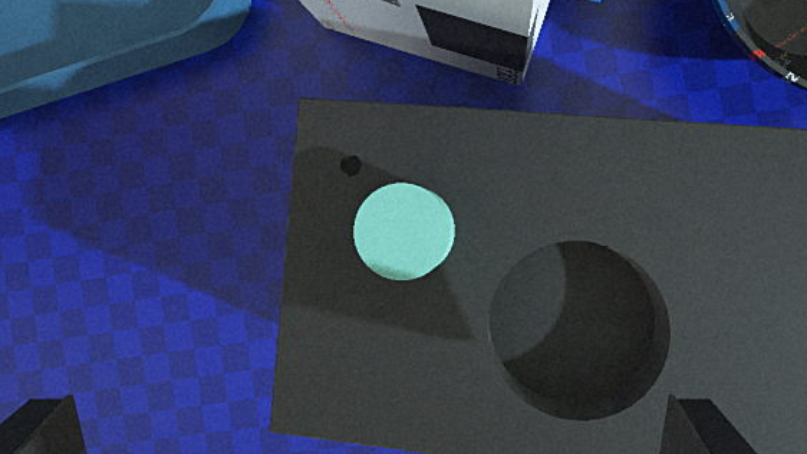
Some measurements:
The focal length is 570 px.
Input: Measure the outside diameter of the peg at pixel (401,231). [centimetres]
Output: Roughly 2.0cm
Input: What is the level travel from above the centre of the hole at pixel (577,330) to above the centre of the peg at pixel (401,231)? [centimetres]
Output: Roughly 4.3cm
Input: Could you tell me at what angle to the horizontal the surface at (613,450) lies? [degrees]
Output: Roughly 0°
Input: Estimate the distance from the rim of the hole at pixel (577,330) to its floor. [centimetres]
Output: Roughly 1.3cm
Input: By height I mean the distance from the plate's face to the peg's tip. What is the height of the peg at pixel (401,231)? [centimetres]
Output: Roughly 1.3cm
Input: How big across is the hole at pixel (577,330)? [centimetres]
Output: Roughly 4.0cm
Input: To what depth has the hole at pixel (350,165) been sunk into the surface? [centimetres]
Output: Roughly 0.4cm
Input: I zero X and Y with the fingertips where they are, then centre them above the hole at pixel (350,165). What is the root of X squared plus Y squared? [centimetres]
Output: Roughly 5.1cm
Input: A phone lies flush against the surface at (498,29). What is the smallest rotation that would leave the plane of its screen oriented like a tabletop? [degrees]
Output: Roughly 90°
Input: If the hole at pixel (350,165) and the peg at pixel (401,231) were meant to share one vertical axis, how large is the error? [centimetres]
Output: Roughly 2.1cm
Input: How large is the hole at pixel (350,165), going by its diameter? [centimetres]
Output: Roughly 0.5cm
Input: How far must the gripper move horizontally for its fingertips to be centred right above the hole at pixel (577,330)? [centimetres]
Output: Roughly 4.0cm
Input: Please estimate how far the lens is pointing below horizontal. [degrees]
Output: Roughly 80°
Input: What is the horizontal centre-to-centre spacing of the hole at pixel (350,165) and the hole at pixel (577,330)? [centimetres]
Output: Roughly 6.4cm
